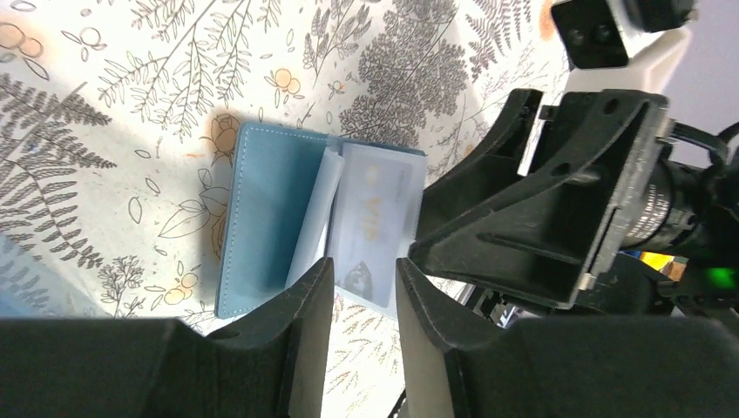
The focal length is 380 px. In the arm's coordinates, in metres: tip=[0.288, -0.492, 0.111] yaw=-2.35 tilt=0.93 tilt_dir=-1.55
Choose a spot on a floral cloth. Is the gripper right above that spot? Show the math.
Floral cloth: pixel (137, 77)
Going straight down, the gripper lands at: (272, 221)
Offset right in the picture ≈ -0.052 m
Offset up in the picture ≈ 0.071 m
Picture right, in the arm's axes = (cos(yaw), sin(yaw)) = (cos(-2.35), sin(-2.35)) = (-0.703, -0.711)
Picture up, in the arm's axes = (-sin(yaw), cos(yaw)) = (0.711, -0.703)
Move = offset right · picture right + offset up · picture up = -0.052 · (-0.703, -0.711) + 0.071 · (0.711, -0.703) = (0.087, -0.013) m
Target = tip + move = (0.288, -0.492) + (0.087, -0.013) = (0.375, -0.505) m
Distance to move = √(0.087² + (-0.013)²) = 0.088 m
Lined up (within 0.02 m)? 0.088 ≥ 0.02, so no
